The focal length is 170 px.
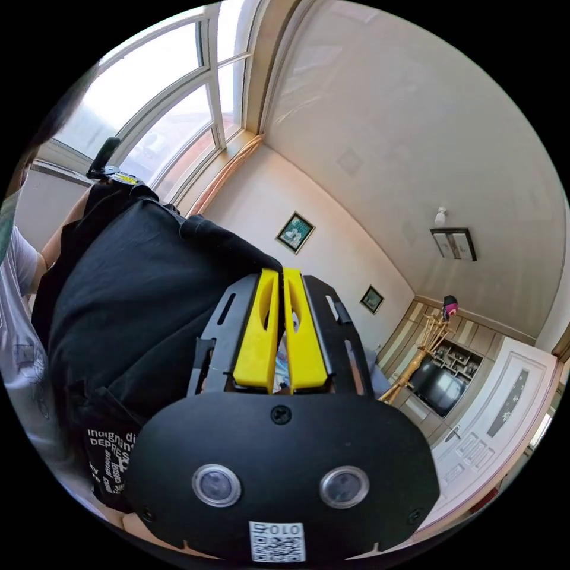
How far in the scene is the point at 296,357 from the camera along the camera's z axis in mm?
68

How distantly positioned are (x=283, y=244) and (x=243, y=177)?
1.222 meters

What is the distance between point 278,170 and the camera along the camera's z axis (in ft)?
7.204

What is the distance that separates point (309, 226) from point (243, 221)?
1010 mm

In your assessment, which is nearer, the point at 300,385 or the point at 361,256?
the point at 300,385

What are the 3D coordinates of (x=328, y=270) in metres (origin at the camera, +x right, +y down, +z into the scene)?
(0.730, -0.323, 2.639)

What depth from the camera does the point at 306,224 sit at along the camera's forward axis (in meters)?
2.463

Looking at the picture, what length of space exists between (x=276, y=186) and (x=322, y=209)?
791mm

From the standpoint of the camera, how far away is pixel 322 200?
241.3 cm

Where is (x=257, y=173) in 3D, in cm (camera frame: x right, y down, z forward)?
(-39.8, -176.4, 215.3)

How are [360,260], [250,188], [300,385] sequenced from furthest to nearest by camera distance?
[360,260] → [250,188] → [300,385]

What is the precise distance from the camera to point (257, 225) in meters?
2.344

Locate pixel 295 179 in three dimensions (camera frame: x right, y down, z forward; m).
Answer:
(0.192, -1.739, 2.274)

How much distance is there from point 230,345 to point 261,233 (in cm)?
248.6

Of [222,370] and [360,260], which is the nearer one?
[222,370]

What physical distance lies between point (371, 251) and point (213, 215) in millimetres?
2673

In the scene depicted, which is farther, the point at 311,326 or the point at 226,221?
the point at 226,221

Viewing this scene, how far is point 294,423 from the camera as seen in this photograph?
43 millimetres

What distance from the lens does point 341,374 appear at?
0.200 feet

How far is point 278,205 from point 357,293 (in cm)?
198.3

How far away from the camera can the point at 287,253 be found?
8.201ft

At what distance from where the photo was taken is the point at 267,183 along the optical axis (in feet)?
7.277

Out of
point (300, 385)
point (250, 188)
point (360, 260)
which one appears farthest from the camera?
point (360, 260)
